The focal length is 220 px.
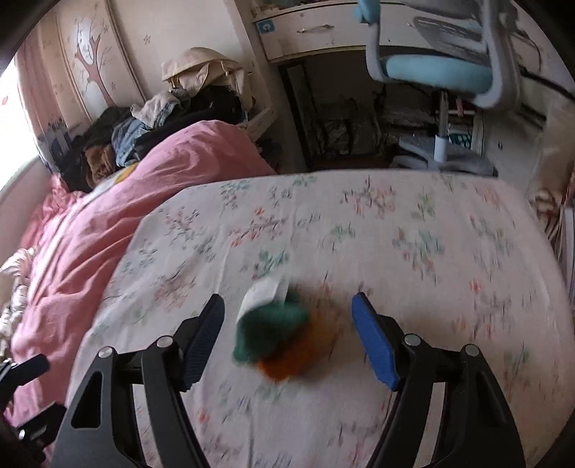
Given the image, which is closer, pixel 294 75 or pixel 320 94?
pixel 294 75

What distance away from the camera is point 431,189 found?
0.645ft

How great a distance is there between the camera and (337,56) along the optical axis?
3.015 ft

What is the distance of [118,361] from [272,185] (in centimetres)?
23.9

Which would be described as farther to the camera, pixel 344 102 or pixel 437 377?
pixel 344 102

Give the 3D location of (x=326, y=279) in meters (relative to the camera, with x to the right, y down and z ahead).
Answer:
(0.030, 0.029, 0.168)

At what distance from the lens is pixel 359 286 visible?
6.15 inches

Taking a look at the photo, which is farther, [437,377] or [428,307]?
[428,307]

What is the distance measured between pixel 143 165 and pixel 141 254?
0.29 meters

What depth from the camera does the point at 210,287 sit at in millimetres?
191

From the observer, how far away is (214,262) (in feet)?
0.69

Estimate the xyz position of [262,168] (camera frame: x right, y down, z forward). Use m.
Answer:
(-0.057, -0.165, 0.477)

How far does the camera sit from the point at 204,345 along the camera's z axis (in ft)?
0.28

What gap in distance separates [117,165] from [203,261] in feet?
2.73

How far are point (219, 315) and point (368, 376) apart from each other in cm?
9.7

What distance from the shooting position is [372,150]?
1.02 metres

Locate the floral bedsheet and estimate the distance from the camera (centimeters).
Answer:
(395, 234), 17.7 centimeters

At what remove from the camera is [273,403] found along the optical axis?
0.374 ft
